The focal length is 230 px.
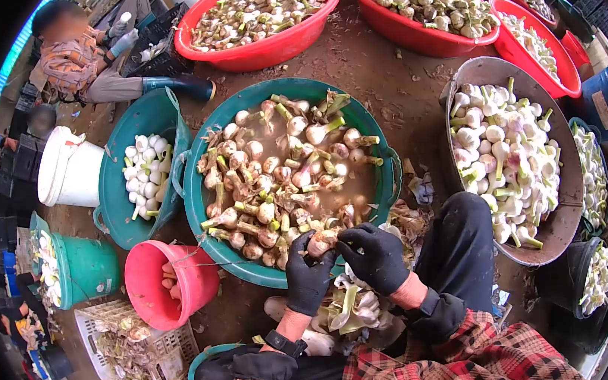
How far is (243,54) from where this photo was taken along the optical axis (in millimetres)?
660

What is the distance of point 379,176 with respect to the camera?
0.536m

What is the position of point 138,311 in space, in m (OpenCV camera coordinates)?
(-0.506, 0.343, 0.476)

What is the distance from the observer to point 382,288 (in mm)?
289

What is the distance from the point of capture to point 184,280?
48.3 cm

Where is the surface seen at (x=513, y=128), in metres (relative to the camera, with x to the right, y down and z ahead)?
(0.569, -0.187, 0.418)

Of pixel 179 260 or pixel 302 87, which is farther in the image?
pixel 302 87

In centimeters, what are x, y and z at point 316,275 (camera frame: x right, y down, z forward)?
(1.7, 12.6, 32.4)

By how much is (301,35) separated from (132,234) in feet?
3.046

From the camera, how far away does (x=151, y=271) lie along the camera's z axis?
1.927 feet

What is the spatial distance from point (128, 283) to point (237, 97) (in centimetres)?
64.3

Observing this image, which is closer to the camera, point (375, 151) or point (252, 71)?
point (375, 151)

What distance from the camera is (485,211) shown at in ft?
1.104

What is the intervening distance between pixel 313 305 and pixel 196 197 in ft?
1.504

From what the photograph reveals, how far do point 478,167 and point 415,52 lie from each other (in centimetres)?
57.2

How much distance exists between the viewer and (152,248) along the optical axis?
60.1cm

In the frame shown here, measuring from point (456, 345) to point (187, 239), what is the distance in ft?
2.938

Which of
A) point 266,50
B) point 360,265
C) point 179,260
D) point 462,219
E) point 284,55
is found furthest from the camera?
point 284,55

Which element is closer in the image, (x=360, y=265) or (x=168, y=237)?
(x=360, y=265)

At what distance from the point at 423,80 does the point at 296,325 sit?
0.892 meters

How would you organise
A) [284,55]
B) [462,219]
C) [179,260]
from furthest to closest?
[284,55]
[179,260]
[462,219]

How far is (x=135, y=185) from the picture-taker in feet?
2.406

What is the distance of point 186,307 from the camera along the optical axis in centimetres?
47.2
